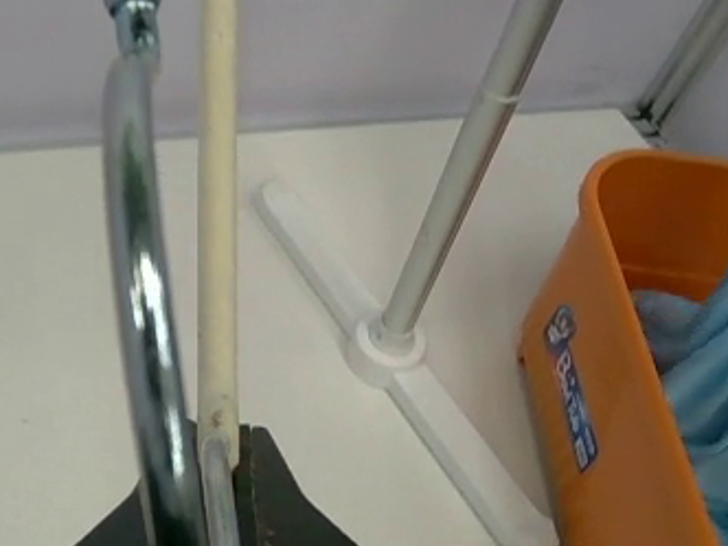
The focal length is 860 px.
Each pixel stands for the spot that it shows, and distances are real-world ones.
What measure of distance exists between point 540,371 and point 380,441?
0.129m

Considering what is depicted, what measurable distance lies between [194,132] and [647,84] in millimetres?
544

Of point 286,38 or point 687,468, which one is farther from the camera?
point 286,38

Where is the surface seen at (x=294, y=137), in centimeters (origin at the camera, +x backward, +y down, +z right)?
(-82.7, -12.9, -6.8)

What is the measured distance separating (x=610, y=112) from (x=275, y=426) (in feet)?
1.957

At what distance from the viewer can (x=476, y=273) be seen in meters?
0.767

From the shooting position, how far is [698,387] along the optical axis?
0.551 m

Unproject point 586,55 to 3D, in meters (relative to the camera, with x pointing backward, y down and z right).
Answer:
(-0.965, -0.227, 0.231)

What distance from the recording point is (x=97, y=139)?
765mm

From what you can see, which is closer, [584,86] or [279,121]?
[279,121]

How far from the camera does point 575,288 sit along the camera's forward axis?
1.978 feet

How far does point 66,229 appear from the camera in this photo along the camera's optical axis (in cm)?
67.0

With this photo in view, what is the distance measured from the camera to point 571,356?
599mm

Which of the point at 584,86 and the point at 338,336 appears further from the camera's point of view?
the point at 584,86

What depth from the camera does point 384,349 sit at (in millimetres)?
639

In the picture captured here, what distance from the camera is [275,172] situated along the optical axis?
0.784 m

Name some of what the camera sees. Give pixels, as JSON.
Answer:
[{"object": "metal hook", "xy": [137, 244]}]

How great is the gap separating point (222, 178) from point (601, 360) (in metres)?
0.464
